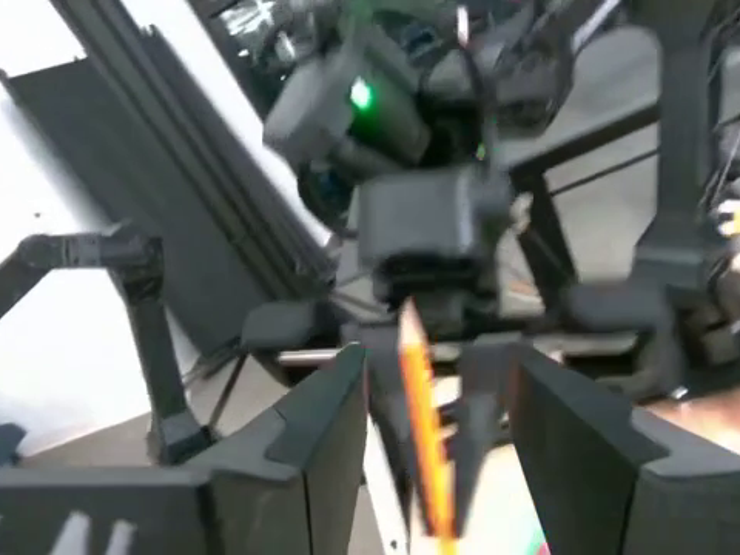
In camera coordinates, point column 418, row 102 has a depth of 23 centimeters.
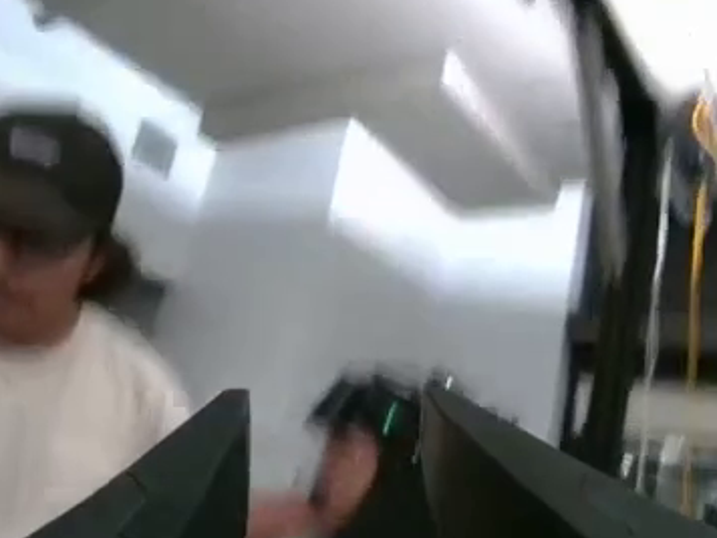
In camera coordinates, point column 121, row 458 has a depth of 80 centimeters.
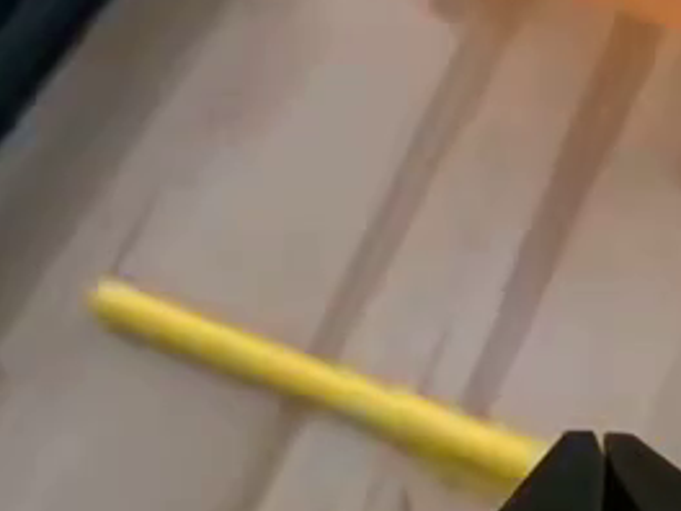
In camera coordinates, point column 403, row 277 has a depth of 23 centimeters.
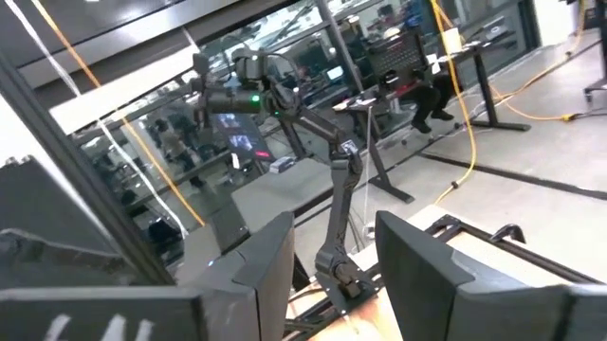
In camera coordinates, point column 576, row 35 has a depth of 419 centimeters.
